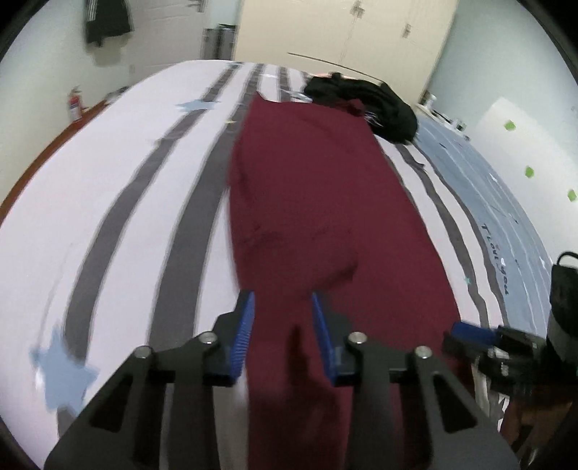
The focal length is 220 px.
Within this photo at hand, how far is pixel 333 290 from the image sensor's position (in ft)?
0.636

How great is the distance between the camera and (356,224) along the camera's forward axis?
0.822ft

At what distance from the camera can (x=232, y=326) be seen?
8.7 centimetres

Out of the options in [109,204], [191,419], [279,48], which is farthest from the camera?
[279,48]

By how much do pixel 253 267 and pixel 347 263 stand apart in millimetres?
91

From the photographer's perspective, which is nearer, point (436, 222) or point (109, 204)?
point (109, 204)

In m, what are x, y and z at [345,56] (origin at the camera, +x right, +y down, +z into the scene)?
(0.461, -1.350, 1.204)

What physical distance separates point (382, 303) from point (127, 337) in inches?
9.22

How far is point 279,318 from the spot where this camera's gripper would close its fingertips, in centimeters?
4.8

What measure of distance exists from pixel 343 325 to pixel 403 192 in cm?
31.5

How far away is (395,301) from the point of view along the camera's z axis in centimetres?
19.8

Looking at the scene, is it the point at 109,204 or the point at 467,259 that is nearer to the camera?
the point at 109,204

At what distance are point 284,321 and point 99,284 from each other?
0.179 meters

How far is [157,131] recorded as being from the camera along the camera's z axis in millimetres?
327

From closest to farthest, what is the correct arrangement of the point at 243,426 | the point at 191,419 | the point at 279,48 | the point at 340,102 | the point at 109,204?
the point at 191,419
the point at 243,426
the point at 109,204
the point at 340,102
the point at 279,48

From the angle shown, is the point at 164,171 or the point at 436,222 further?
the point at 436,222

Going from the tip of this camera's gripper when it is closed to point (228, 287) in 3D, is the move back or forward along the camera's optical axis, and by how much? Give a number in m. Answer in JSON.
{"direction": "forward", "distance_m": 0.059}

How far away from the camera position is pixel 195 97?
45.6 cm

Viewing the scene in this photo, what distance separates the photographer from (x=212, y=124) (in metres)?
0.363

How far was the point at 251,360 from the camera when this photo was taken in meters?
0.149

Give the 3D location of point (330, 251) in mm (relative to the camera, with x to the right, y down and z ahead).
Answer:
(46, 13, 216)

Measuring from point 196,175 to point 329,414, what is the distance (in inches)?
11.62

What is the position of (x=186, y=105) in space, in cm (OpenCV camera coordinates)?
(-22.6, -30.9, 41.7)

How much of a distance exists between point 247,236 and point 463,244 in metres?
0.362

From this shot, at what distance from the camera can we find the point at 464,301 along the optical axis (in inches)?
8.88

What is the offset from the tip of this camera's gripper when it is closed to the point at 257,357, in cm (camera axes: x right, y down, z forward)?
(-1.9, 5.6, 2.0)

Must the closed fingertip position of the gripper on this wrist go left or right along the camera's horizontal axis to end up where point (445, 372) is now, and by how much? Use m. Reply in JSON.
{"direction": "right", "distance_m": 0.057}
